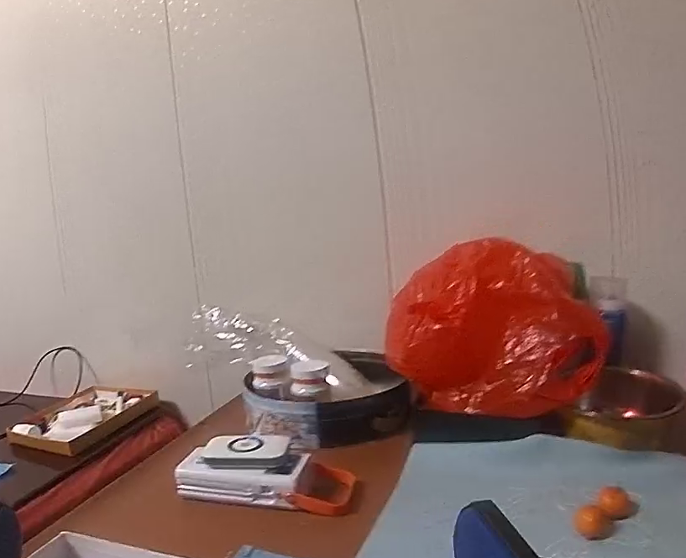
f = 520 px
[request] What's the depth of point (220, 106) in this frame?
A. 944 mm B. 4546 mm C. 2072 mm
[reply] A.
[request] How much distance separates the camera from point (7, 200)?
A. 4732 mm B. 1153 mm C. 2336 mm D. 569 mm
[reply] B.
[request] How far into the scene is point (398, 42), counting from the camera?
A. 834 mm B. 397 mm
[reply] A.
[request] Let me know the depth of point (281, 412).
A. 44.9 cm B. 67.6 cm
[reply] B.
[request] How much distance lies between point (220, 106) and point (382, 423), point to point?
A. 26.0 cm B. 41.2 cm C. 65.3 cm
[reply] C.
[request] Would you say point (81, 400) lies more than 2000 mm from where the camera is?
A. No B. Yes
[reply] A.
